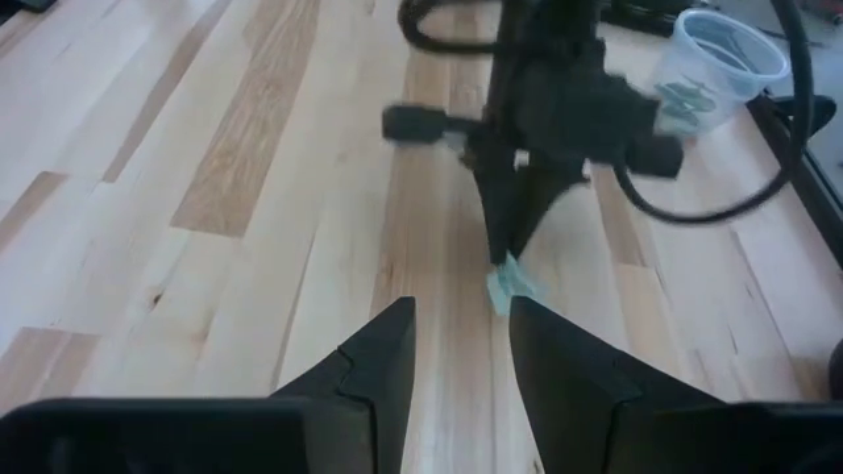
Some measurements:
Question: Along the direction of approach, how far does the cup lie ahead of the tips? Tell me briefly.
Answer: About 30.8 cm.

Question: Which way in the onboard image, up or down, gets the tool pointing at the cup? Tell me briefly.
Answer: Move up in the image.

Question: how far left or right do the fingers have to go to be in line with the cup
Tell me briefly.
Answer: It comes to 25.3 cm to the right.

